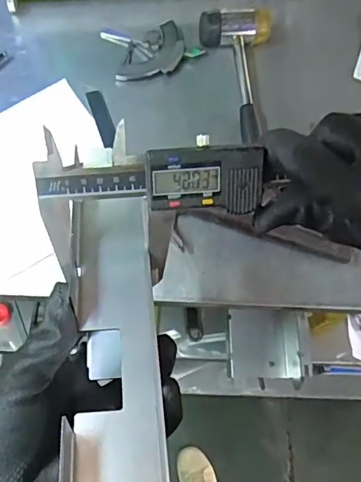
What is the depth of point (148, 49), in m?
0.673
